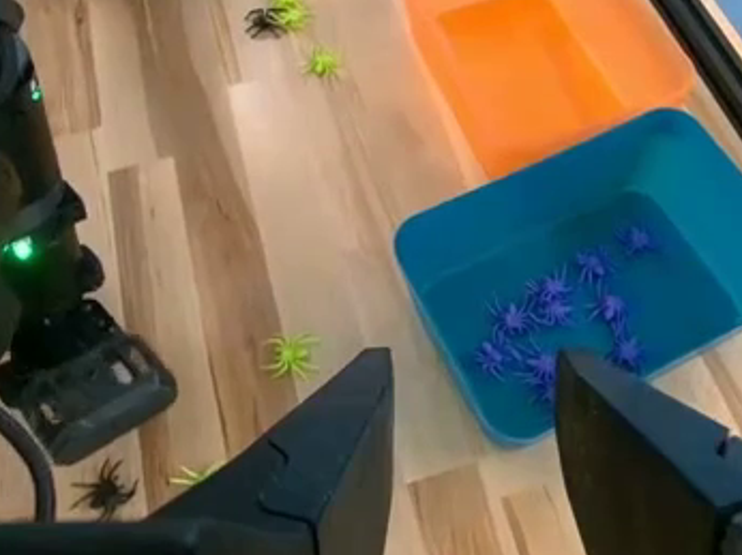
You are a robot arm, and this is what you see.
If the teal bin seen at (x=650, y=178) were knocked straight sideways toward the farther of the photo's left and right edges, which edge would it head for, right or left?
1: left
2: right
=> 1
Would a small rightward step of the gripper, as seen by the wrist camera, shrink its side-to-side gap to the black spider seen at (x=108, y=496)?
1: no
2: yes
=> 1
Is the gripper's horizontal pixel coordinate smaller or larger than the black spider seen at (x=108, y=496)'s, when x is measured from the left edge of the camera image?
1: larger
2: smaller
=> 1
